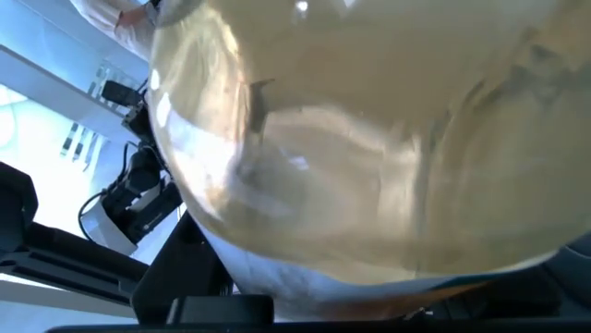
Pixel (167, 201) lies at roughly 63.8 cm from the camera.
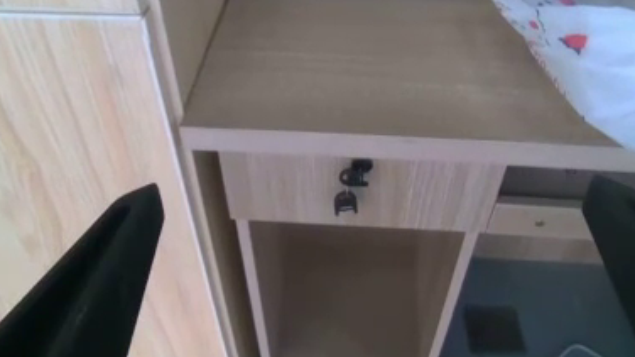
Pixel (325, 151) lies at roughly 49.6 cm from the camera.
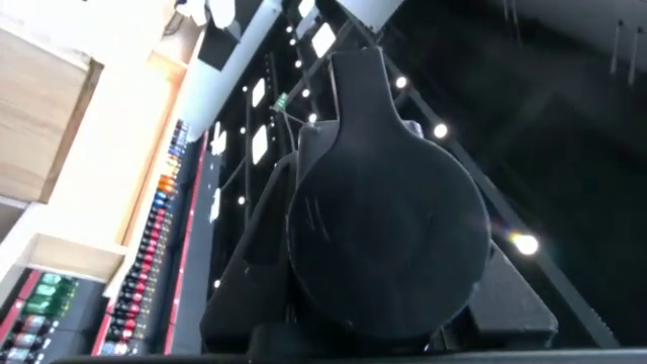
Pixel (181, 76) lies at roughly 116.9 cm from the camera.
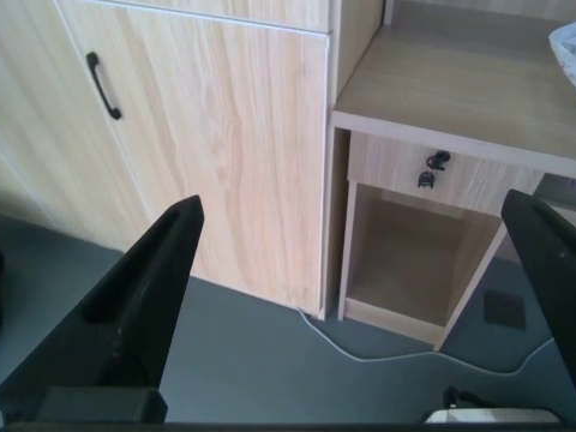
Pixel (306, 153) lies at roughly 61.6 cm from the camera.
